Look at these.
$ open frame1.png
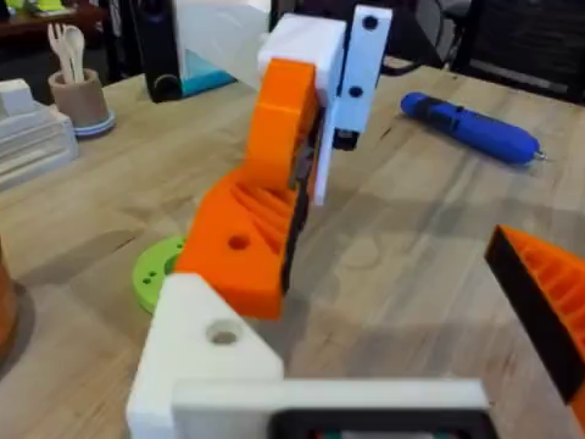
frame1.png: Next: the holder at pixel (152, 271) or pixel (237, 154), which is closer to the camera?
The holder at pixel (152, 271).

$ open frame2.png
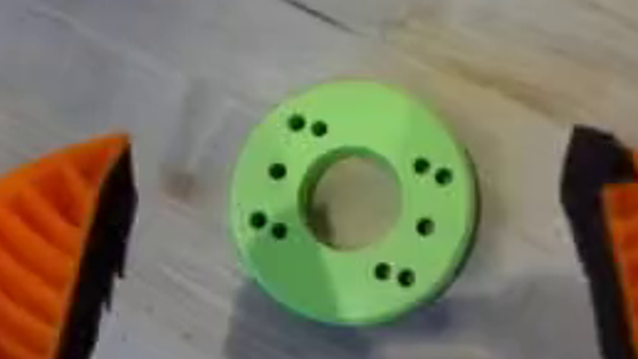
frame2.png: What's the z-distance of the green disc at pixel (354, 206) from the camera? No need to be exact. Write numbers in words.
Thirty-four centimetres.

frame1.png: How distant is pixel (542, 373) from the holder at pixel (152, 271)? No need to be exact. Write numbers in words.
Thirty-two centimetres.

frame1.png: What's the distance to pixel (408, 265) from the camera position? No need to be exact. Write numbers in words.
Forty-three centimetres.

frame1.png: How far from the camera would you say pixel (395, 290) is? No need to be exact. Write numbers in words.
Forty centimetres.

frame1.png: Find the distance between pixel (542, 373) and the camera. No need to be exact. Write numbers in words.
Thirty-four centimetres.

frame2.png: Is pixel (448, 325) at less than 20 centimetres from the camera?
No.

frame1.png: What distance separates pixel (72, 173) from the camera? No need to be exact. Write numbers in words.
Fifty centimetres.

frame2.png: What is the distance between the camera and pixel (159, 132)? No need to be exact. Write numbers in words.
Thirty-six centimetres.

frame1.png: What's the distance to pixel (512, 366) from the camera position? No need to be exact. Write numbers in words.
Thirty-five centimetres.

